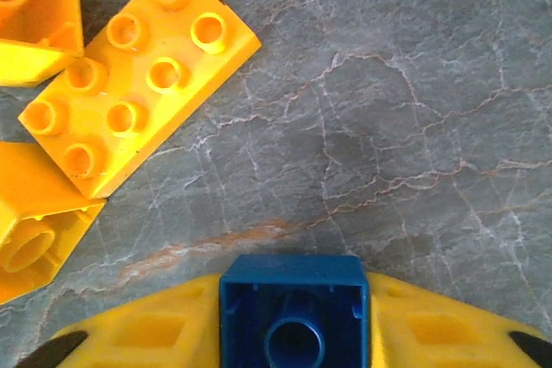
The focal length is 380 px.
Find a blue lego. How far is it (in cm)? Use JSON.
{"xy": [295, 312], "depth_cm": 8.1}
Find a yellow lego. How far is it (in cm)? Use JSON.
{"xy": [37, 214], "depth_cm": 8.4}
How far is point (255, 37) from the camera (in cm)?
9.8
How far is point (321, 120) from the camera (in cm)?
10.3
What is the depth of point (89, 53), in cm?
10.0
